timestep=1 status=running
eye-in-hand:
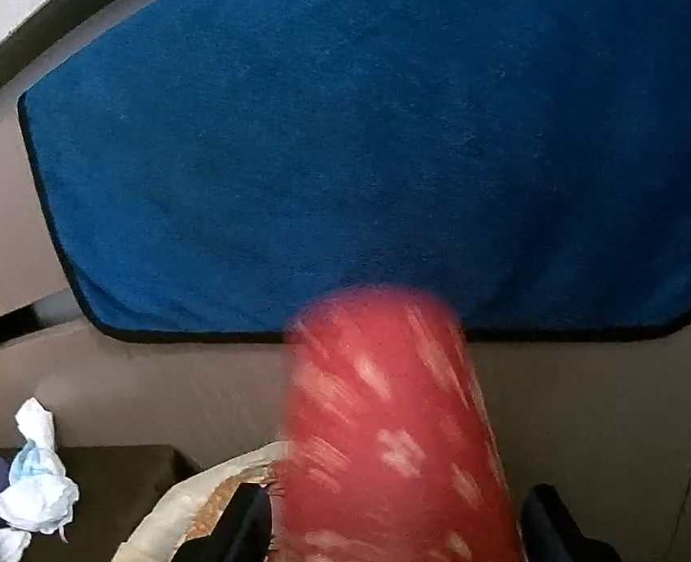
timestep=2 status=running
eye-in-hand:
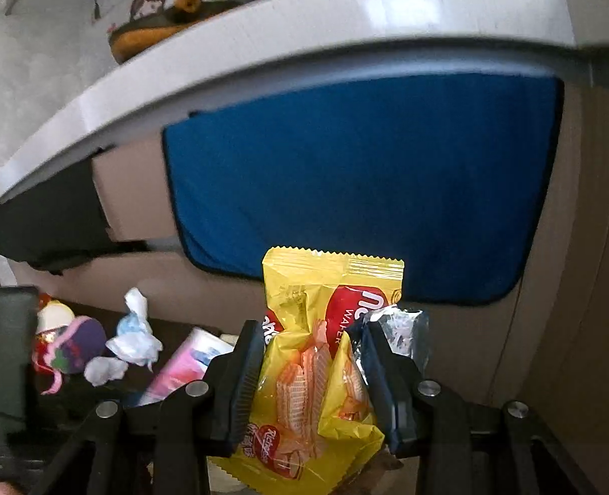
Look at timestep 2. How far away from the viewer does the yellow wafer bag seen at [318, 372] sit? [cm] It's roughly 10.4 cm from the lens.
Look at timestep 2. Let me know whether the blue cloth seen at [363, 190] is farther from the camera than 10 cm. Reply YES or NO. YES.
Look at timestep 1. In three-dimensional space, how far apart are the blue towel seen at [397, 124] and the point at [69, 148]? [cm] Close to 17.6 cm.
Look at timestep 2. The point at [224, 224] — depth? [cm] I'd estimate 31.1 cm.
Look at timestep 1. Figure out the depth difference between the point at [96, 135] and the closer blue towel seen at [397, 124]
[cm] Around 3.2 cm deeper.
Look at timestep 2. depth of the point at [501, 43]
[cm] The point at [501, 43] sits about 16.1 cm away.
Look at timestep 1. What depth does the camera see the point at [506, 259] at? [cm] 21.5 cm, roughly.
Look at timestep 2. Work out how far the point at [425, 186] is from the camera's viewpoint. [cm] Approximately 23.6 cm.
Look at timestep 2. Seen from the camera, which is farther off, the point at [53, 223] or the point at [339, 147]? The point at [53, 223] is further away.
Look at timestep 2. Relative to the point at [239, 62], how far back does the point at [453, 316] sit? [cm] Roughly 8.4 cm farther from the camera.
